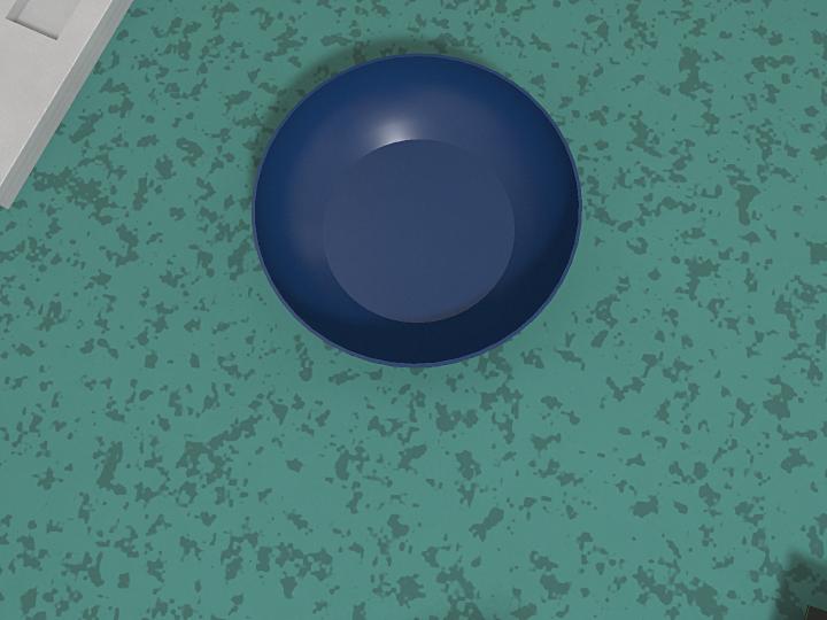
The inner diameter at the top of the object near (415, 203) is 12.1 centimetres.
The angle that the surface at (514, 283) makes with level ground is 39°.
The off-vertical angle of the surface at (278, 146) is 13°.
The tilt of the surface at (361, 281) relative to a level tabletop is 0°.
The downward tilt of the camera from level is 77°.
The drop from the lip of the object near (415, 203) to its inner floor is 3.0 centimetres.
